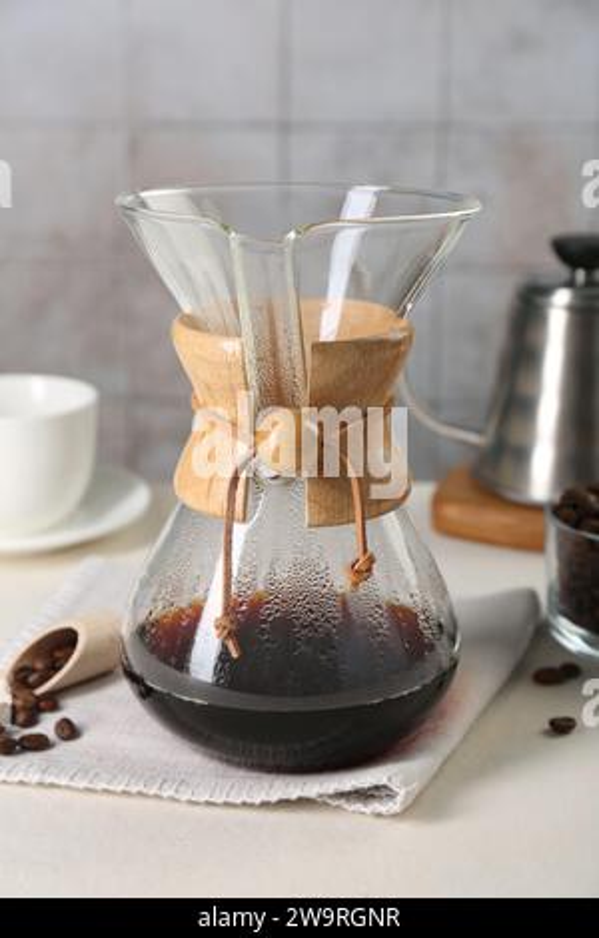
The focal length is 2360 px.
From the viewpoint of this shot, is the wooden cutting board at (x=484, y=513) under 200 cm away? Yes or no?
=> Yes
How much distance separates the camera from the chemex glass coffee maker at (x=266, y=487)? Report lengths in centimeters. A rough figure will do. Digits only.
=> 84
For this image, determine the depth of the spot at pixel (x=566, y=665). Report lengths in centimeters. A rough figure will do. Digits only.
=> 96
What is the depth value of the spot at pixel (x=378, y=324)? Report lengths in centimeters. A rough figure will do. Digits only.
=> 85
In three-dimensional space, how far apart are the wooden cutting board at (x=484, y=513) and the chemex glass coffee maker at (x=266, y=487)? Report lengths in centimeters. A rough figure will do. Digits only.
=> 33
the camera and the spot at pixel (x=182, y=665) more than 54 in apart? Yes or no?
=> No
